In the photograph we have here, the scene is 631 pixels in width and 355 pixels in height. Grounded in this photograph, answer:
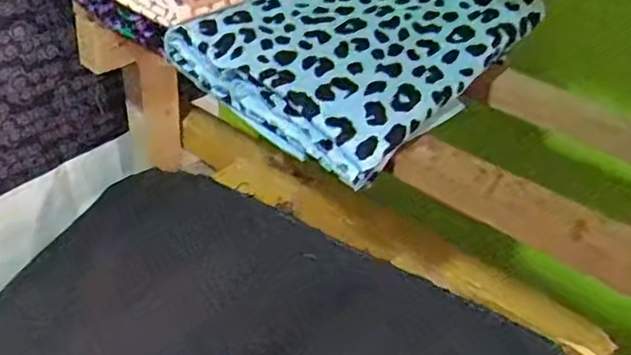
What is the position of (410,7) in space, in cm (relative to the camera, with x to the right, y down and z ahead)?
(8.2, -15.1, 59.6)

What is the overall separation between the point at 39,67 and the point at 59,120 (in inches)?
3.10

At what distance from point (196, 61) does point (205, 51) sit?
0.011 m

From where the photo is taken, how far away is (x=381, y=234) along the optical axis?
2.354ft

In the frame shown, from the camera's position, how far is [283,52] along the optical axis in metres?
0.500

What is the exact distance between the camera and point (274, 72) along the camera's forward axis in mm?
476

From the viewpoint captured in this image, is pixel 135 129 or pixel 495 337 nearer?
pixel 495 337

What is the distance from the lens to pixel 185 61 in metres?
0.500

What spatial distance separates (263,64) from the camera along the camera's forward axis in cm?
48.0

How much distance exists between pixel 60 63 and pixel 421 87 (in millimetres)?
459

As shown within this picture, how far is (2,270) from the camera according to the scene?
0.778 meters

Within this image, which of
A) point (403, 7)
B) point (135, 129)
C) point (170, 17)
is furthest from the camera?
point (135, 129)

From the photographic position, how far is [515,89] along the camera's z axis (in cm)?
55.6

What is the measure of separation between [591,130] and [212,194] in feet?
1.266

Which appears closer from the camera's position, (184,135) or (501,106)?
(501,106)

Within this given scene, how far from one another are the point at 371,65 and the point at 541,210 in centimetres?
16.6

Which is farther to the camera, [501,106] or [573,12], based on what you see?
[573,12]

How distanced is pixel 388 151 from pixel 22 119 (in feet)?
1.604

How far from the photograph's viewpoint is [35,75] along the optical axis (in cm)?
72.2

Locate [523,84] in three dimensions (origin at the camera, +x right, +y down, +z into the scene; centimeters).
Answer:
(16.4, -7.5, 55.2)

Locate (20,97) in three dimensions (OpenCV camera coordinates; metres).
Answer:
(-0.347, -0.095, 0.717)

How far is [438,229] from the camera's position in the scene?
685 mm

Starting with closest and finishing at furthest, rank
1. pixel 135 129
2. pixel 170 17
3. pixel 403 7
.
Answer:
pixel 170 17 → pixel 403 7 → pixel 135 129
